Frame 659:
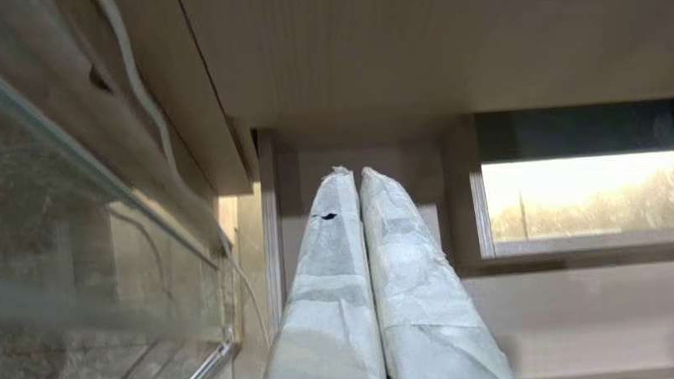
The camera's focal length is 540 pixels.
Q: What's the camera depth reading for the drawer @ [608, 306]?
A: about 730mm
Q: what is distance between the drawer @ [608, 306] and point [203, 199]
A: about 553mm
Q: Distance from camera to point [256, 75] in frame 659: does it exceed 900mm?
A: nope
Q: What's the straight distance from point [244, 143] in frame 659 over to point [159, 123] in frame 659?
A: about 180mm
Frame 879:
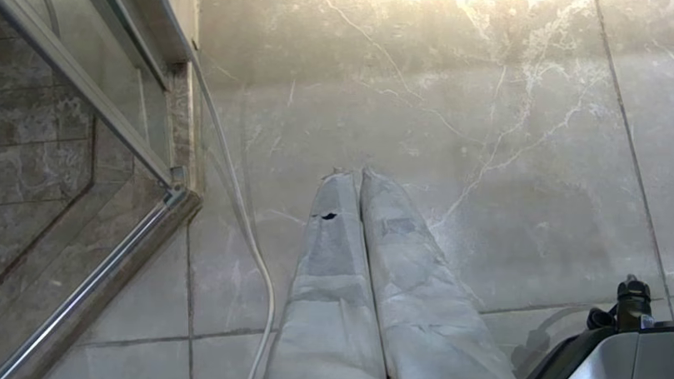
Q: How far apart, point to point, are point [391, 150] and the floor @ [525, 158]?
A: about 158mm
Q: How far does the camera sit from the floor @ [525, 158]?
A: about 651mm
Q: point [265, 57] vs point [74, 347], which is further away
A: point [265, 57]
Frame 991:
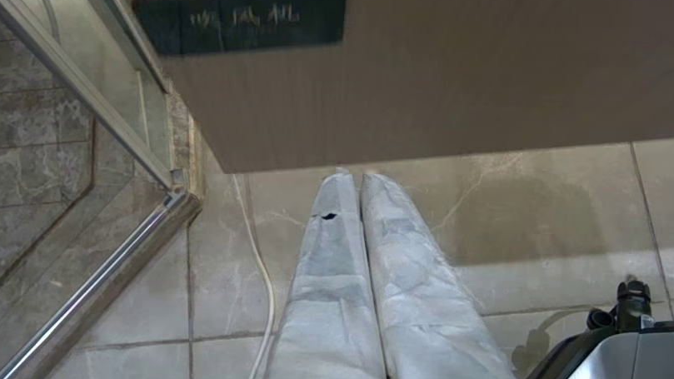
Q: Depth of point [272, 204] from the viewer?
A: about 627mm
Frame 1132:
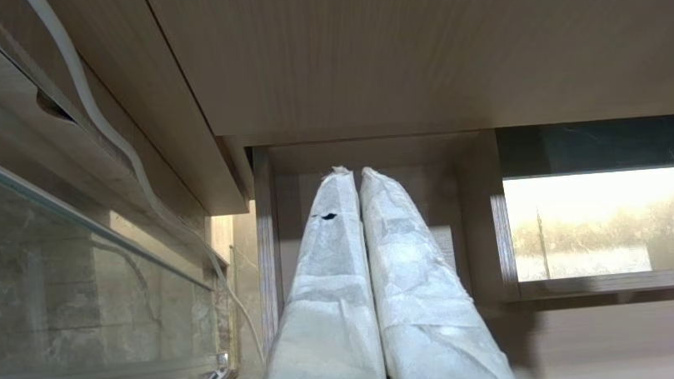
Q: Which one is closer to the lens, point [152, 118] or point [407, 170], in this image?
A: point [152, 118]
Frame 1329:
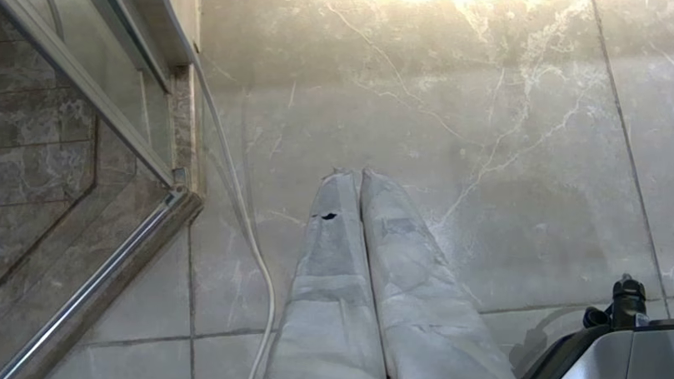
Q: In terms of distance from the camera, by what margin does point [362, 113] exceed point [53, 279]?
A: about 120mm
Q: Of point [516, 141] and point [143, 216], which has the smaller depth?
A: point [143, 216]
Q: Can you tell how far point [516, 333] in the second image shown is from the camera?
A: about 592mm
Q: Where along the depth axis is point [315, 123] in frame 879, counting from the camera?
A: about 659mm
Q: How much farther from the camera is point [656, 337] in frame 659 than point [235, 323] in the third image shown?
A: 147mm
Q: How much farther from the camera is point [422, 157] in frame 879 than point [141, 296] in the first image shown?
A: 178mm
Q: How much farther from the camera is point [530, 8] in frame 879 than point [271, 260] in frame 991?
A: 106mm
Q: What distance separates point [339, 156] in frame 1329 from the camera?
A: about 655mm
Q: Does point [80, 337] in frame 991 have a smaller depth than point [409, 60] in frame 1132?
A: nope
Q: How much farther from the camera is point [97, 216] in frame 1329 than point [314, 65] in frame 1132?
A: 222mm
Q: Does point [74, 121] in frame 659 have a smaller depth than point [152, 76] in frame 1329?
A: yep
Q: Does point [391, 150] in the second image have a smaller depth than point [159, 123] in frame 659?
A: nope
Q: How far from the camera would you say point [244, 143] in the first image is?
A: about 622mm
